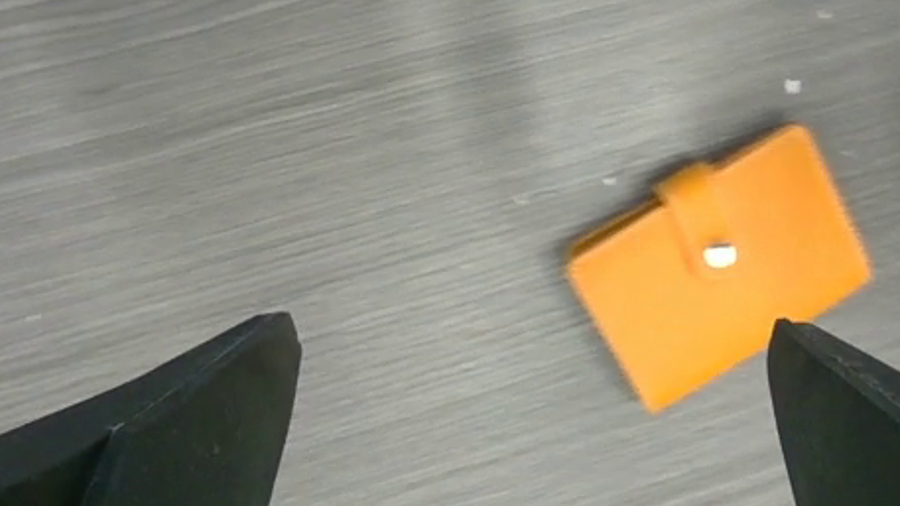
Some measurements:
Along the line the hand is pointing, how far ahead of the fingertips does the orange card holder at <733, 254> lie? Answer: 115 mm.
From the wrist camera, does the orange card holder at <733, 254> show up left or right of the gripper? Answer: Right.
